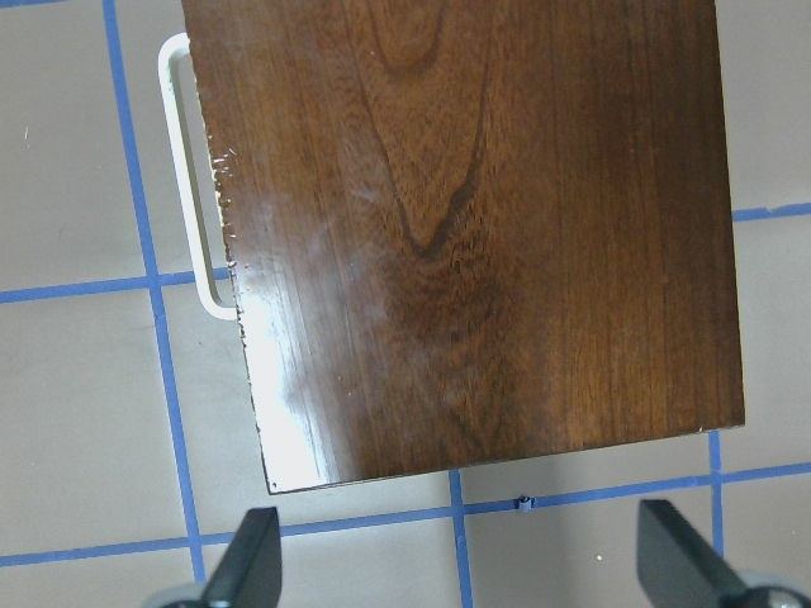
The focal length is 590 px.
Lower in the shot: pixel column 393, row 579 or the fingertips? In the shot, pixel column 393, row 579 appears lower than the fingertips.
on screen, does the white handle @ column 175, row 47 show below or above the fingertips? In the camera image, the white handle @ column 175, row 47 is above the fingertips.
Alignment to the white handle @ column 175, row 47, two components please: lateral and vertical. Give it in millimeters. The offset is 147 mm left and 184 mm up.
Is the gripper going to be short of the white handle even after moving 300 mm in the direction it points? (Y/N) N.
